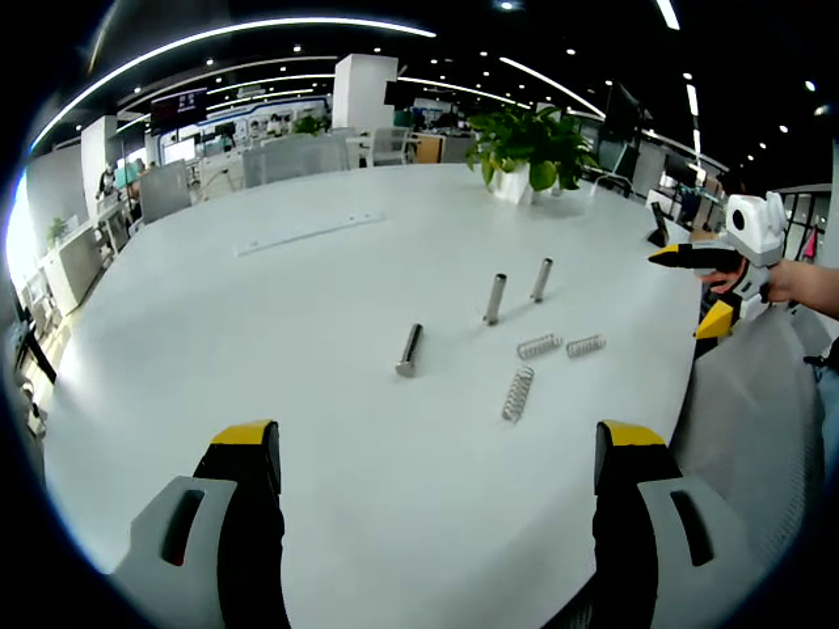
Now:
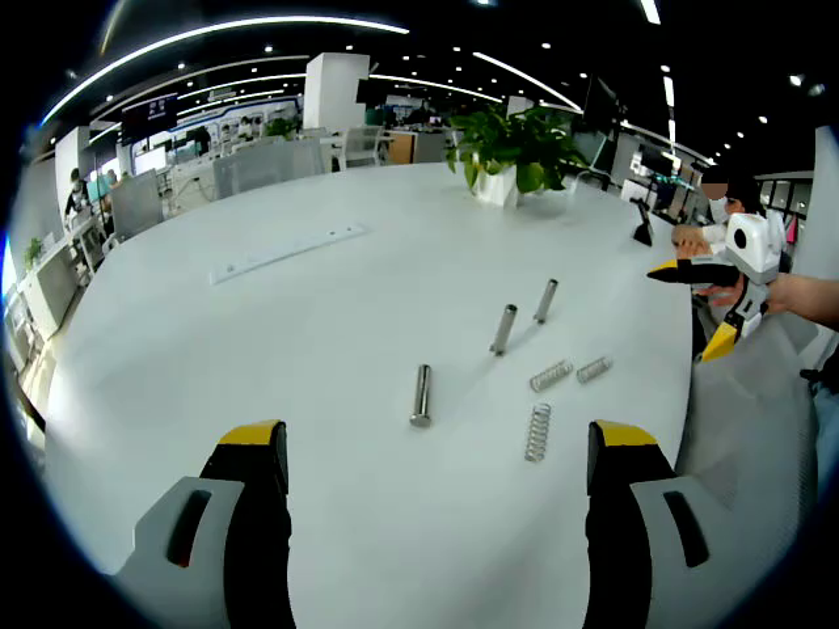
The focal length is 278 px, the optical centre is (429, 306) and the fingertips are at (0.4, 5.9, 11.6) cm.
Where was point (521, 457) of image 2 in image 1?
[498, 416]
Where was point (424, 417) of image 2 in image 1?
[408, 365]
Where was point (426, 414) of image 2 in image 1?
[411, 363]
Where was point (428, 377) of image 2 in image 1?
[419, 335]
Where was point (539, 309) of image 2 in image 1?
[535, 288]
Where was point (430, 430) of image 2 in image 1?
[413, 380]
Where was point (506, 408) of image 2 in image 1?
[490, 369]
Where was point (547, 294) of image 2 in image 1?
[542, 272]
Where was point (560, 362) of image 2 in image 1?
[550, 334]
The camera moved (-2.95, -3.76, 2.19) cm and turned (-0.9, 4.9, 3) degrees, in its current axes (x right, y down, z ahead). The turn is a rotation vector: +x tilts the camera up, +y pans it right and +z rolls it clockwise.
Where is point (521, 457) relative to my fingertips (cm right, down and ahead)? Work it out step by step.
In image 1: (498, 416)
Lens distortion: too large to triangulate
Estimated depth ≈ 18.5 cm
Right of the camera ≈ 7.1 cm
Down from the camera ≈ 11.8 cm
From the fingertips = (right, down, depth) − fingertips = (7.1, 11.8, 18.5) − (0.4, 5.9, 11.6) = (6.7, 5.9, 6.9) cm
If I closed now, would that point be between the fingertips? no
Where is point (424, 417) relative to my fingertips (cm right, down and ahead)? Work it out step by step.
In image 1: (408, 365)
Lens distortion: too large to triangulate
Estimated depth ≈ 20.2 cm
Right of the camera ≈ -0.5 cm
Down from the camera ≈ 8.5 cm
From the fingertips = (right, down, depth) − fingertips = (-0.5, 8.5, 20.2) − (0.4, 5.9, 11.6) = (-0.9, 2.6, 8.6) cm
If I closed now, would that point be between the fingertips? no
